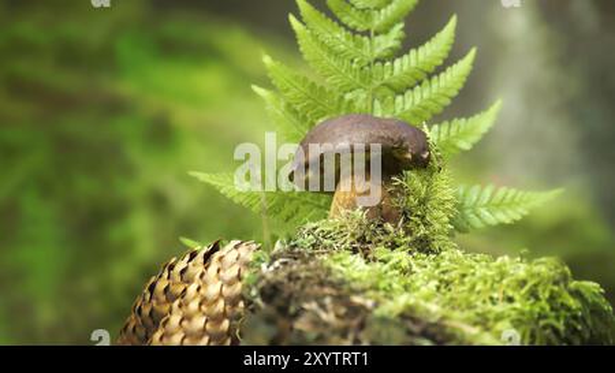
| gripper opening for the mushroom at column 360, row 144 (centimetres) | 7 |
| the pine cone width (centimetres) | 4 |
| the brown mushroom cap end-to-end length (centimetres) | 6 |
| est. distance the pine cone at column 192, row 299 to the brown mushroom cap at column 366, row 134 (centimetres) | 11 |
